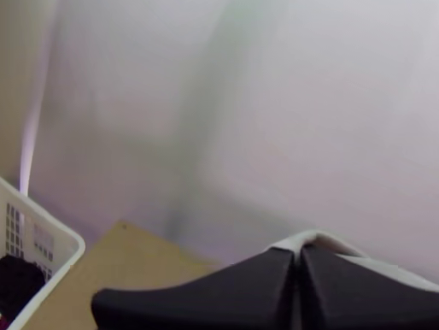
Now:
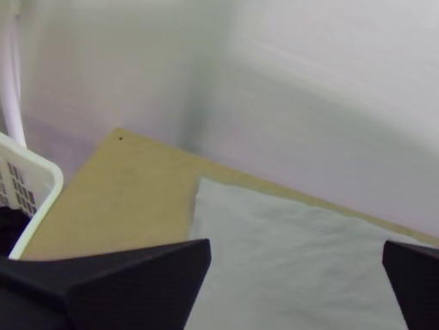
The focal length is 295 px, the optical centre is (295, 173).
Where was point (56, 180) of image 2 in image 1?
[80, 247]
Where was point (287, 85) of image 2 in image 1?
[240, 202]
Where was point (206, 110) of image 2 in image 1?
[184, 215]
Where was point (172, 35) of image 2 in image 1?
[165, 160]
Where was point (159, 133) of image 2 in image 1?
[148, 228]
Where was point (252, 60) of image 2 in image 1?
[217, 183]
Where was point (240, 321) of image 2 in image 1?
out of view
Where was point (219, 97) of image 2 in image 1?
[193, 207]
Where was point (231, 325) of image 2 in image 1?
out of view
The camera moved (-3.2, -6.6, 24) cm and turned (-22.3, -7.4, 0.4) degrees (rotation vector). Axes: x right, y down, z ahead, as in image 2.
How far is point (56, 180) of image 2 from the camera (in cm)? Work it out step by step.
In image 1: (80, 247)
Lens distortion: too large to triangulate
Estimated depth ≈ 35.0 cm
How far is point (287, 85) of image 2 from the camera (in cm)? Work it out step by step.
In image 1: (240, 202)
Lens distortion: small
Without the rotation = (240, 202) rotated by (22.3, 7.4, -0.4) degrees = (278, 85)
Shift in x = 278 - 287 = -9 px, too small to triangulate
Estimated depth ≈ 51.2 cm
